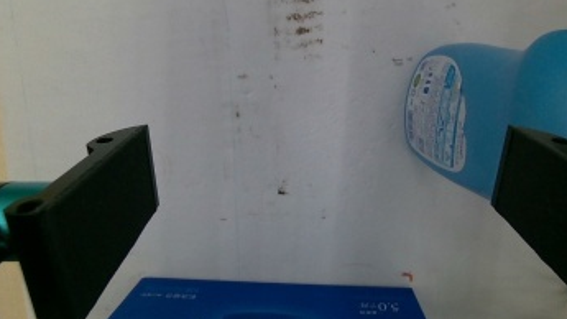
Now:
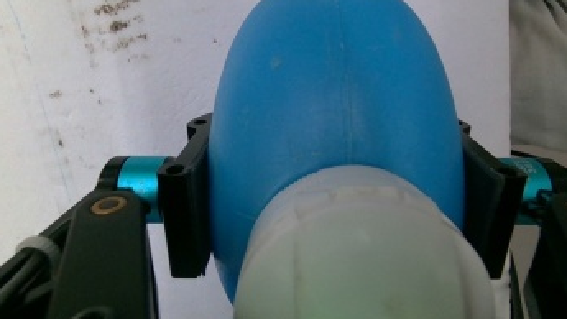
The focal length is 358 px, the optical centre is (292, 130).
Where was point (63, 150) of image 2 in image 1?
[238, 120]
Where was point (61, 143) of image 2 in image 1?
[238, 115]
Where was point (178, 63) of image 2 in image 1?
[342, 64]
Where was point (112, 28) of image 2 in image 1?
[297, 32]
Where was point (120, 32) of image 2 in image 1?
[303, 35]
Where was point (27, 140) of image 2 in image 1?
[212, 109]
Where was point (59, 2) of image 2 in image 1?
[261, 8]
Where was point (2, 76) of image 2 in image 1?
[205, 58]
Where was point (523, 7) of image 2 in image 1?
out of view
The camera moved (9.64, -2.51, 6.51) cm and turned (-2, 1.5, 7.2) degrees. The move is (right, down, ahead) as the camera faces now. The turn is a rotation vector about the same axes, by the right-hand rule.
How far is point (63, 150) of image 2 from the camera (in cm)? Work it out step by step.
In image 1: (238, 120)
Lens distortion: small
With the camera's turn undone = (238, 120) rotated by (2, -1.5, -7.2) degrees = (227, 115)
Shift in x = 227 − 63 = 164 px
Pixels from centre = 227 − 292 = -65 px
Depth = (focal length × move right − pixels from centre × move ahead) ÷ shift = (358 × 9.64 − (-65) × 6.51) ÷ 164 = (3451.12 − (-423.15)) ÷ 164 = 3874.27 ÷ 164 = 23.6 cm
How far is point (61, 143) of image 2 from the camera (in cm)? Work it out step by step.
In image 1: (238, 115)
Lens distortion: small
With the camera's turn undone = (238, 115) rotated by (2, -1.5, -7.2) degrees = (226, 110)
Shift in x = 226 − 61 = 165 px
Pixels from centre = 226 − 292 = -66 px
Depth = (focal length × move right − pixels from centre × move ahead) ÷ shift = (358 × 9.64 − (-66) × 6.51) ÷ 165 = (3451.12 − (-429.66)) ÷ 165 = 3880.78 ÷ 165 = 23.5 cm
